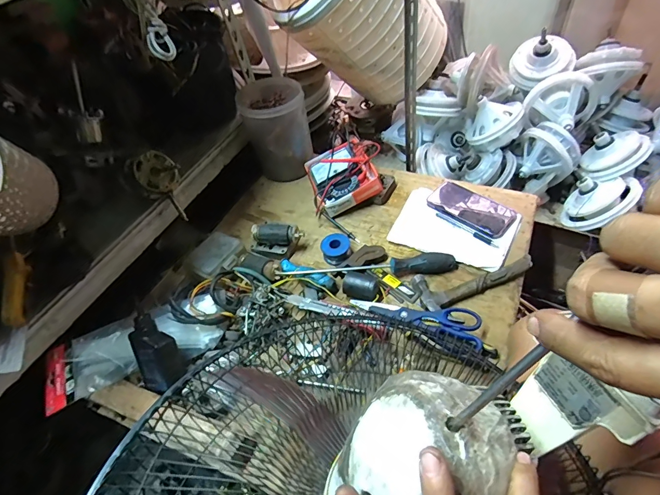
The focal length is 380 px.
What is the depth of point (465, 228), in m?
0.711
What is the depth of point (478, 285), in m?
0.640
